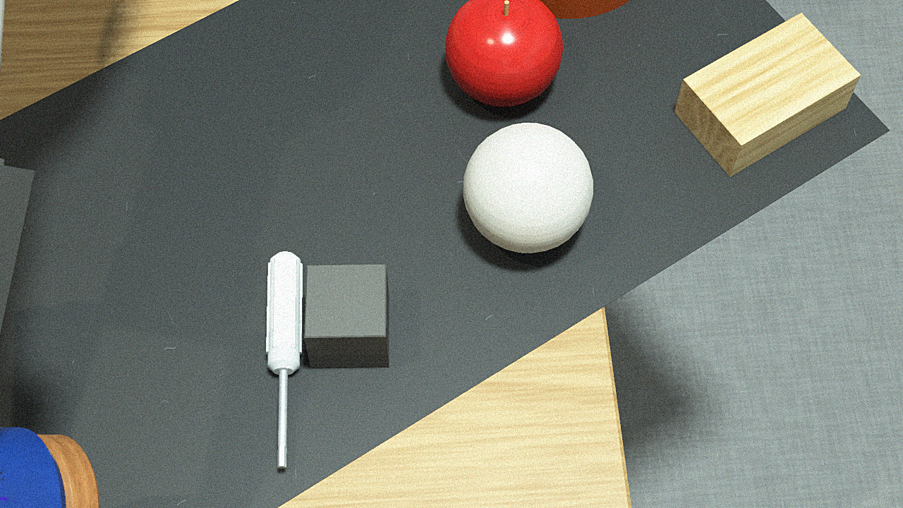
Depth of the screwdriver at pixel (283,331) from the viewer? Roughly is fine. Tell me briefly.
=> 68 cm from the camera.
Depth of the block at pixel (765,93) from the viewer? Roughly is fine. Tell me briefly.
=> 72 cm from the camera.
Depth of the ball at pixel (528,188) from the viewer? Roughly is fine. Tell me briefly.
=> 66 cm from the camera.
